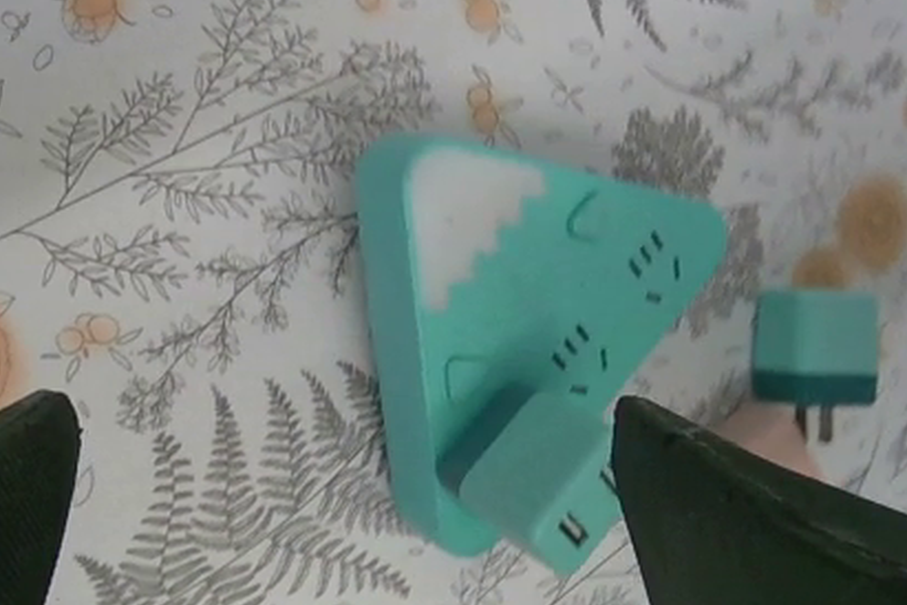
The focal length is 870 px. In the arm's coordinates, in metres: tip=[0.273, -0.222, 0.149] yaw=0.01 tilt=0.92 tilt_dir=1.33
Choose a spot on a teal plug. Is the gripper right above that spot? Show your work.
Teal plug: pixel (815, 334)
Spot straight below the gripper: (213, 365)
Error right in the picture ≈ 0.223 m
Error up in the picture ≈ 0.009 m
Picture right, in the arm's axes = (cos(yaw), sin(yaw)) = (cos(0.01), sin(0.01)) = (1.000, 0.010)
Picture up, in the arm's axes = (-sin(yaw), cos(yaw)) = (-0.010, 1.000)
Move = error right * picture right + error up * picture up = 0.223 * (1.000, 0.010) + 0.009 * (-0.010, 1.000) = (0.223, 0.011) m
Target = tip + move = (0.273, -0.222) + (0.223, 0.011) = (0.496, -0.211) m
Distance to move = sqrt(0.223^2 + 0.011^2) = 0.223 m
Lined up (within 0.02 m)? 0.223 >= 0.02, so no
